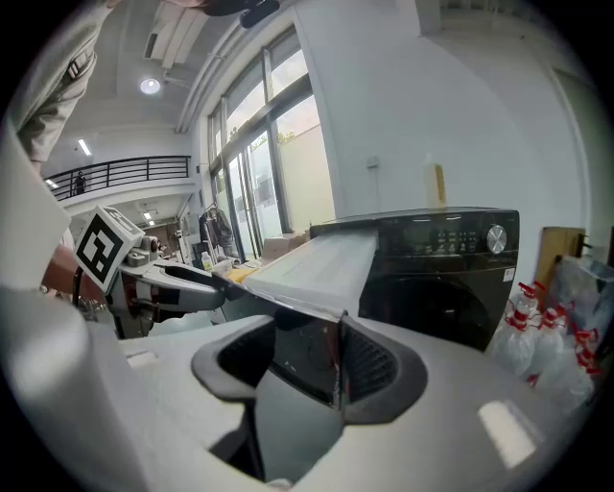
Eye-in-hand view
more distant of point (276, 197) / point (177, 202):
point (177, 202)
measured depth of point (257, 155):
7.0 ft
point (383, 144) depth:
2.9 ft
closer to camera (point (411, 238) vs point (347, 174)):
point (411, 238)
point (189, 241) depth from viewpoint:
12.4 ft
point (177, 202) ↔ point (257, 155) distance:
15.5 ft
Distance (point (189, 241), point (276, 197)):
12.3 ft
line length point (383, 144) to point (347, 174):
1.2 ft
